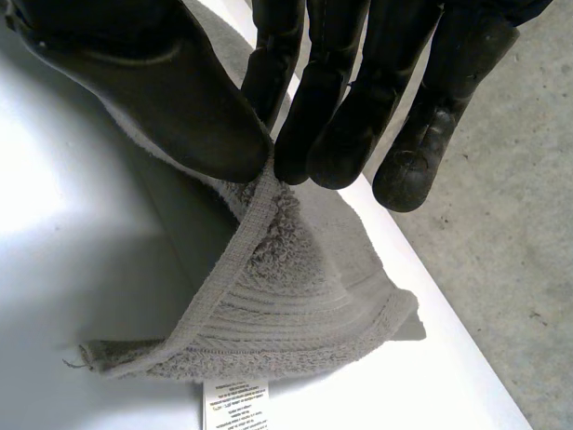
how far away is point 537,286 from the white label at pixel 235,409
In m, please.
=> 0.59
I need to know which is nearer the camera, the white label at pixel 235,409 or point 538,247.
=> white label at pixel 235,409
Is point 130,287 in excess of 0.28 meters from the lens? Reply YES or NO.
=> NO.
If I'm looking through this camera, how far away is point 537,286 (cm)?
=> 59
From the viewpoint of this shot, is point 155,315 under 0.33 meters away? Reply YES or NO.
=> YES.
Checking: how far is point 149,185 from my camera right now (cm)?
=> 24
